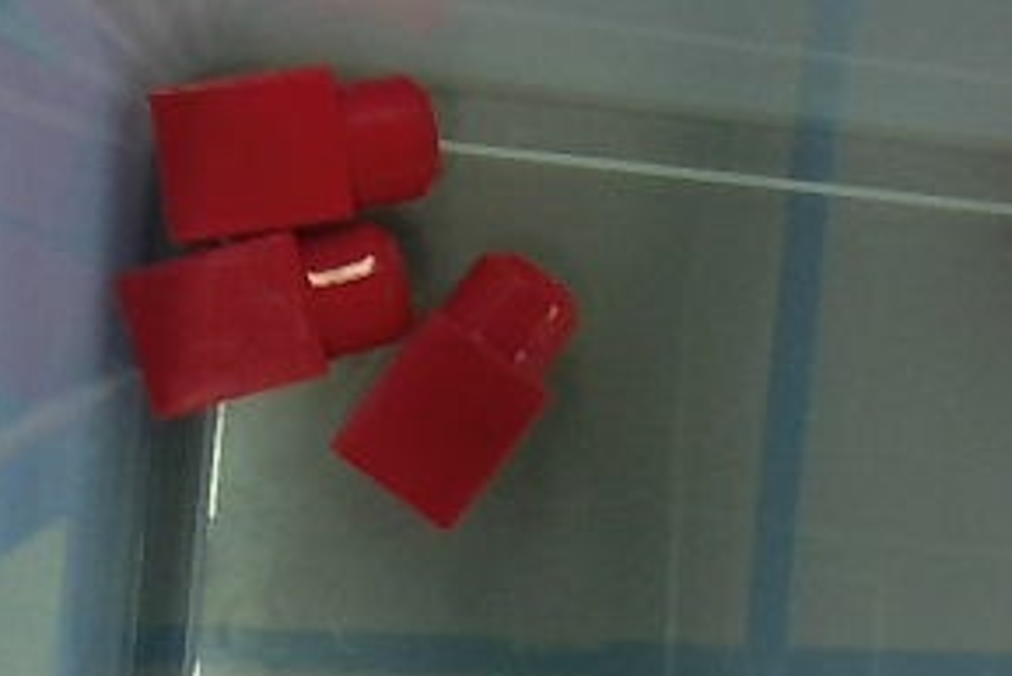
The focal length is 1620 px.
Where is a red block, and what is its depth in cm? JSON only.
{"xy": [456, 401], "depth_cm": 33.8}
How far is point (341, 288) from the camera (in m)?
0.34
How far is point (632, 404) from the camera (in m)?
0.38
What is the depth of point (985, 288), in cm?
38.0
